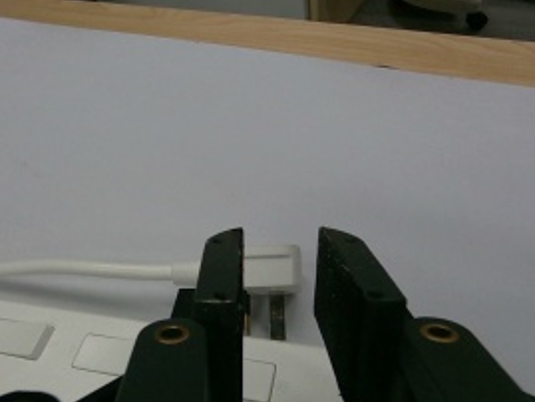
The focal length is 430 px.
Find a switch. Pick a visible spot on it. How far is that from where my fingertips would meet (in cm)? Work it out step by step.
Where the fingertips would meet: at (278, 261), depth ≈ 11.2 cm
Switch: at (14, 339), depth ≈ 16.6 cm
Ahead = object depth - fingertip depth = 16.6 - 11.2 = 5.4 cm
Right of the fingertips ≈ -9.7 cm
Down from the fingertips ≈ 3.3 cm
Straight-line distance = sqrt(ahead^2 + right^2 + down^2) = sqrt(5.4^2 + (-9.7)^2 + 3.3^2) = 11.6 cm
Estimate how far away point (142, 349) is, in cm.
6.9
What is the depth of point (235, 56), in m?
0.34
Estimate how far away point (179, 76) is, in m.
0.33
